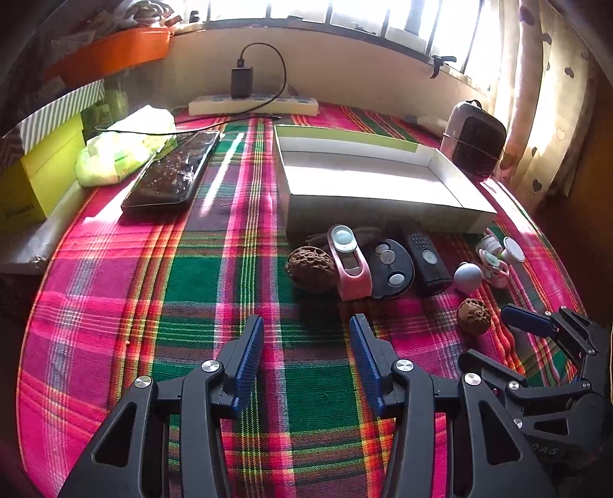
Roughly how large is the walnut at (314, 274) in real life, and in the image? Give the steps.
Physical size ≈ 3.1 cm
Edge pixels: (299, 247), (325, 292)
Apparent size = √((325 - 299)² + (292 - 247)²) = 52 px
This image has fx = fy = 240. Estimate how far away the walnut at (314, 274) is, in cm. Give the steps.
Depth = focal length × physical size / apparent size = 240 × 3.1 / 52 = 14.3 cm
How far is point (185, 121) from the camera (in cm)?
33.4
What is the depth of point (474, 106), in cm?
24.7
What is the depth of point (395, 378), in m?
0.071
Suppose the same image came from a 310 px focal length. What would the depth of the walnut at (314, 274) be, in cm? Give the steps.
Depth = focal length × physical size / apparent size = 310 × 3.1 / 52 = 18.5 cm
